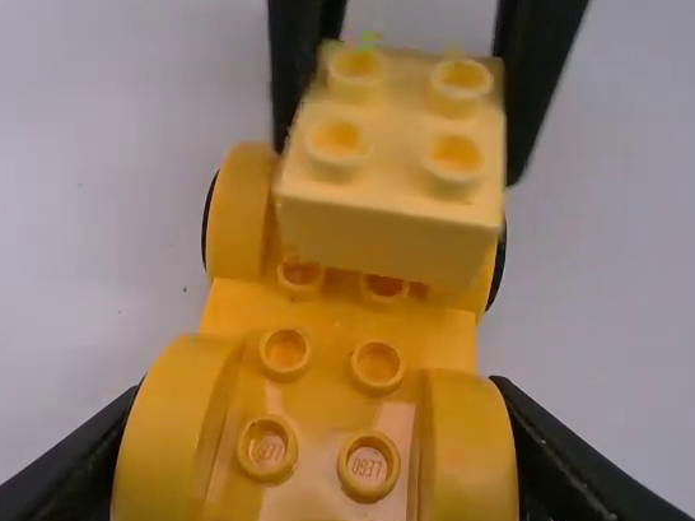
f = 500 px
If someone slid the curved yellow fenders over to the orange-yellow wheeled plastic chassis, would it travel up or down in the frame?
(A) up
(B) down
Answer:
B
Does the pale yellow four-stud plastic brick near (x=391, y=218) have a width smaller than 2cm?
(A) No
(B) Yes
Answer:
A
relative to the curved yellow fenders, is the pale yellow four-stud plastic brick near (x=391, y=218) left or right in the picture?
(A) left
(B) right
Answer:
B
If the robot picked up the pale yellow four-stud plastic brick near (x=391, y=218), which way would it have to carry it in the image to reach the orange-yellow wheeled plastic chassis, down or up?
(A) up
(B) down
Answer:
B
